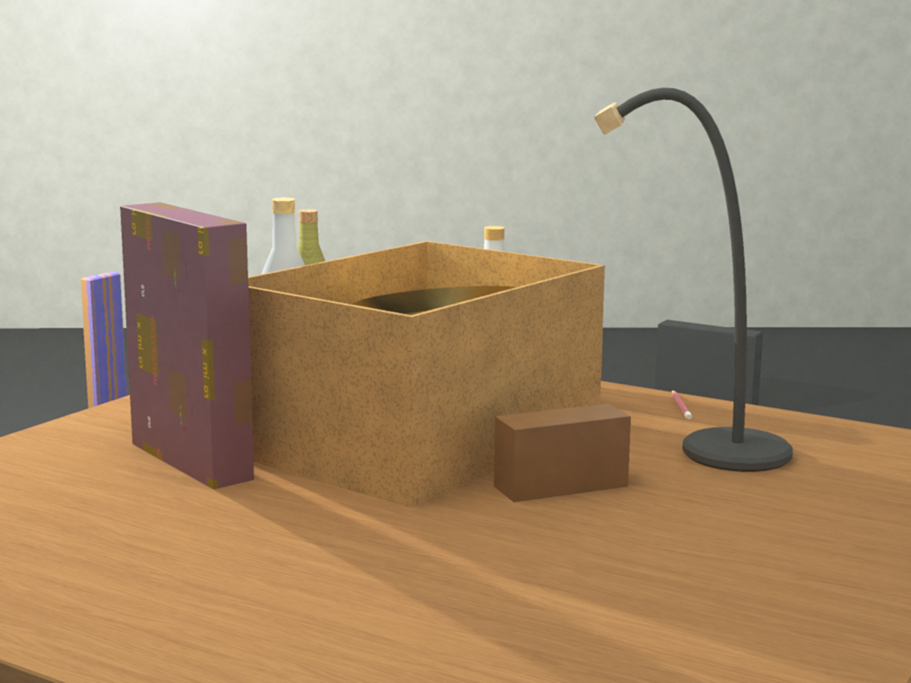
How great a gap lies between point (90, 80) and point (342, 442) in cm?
369.7

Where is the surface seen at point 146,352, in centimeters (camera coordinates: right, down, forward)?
(-37.8, 1.4, 164.0)

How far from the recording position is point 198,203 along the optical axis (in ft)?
16.406

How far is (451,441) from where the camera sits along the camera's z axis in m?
1.542

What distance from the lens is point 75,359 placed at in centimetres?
463.7

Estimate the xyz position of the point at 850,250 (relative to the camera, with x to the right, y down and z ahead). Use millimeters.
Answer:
(1518, -351, 5138)

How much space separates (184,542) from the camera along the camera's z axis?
1.399m

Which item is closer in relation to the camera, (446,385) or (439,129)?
(446,385)

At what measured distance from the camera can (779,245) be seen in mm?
5123

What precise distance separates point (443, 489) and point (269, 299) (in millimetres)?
305

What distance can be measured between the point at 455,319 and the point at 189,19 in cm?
364.8

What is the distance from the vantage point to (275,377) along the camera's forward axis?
159.7 cm

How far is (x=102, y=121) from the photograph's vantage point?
4.915 m

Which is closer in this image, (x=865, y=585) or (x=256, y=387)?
(x=865, y=585)

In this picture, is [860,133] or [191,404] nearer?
[191,404]

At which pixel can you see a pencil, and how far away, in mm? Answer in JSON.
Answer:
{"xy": [682, 405], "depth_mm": 1875}

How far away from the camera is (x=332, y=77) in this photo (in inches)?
193.25

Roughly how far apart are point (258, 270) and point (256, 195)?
0.286 metres
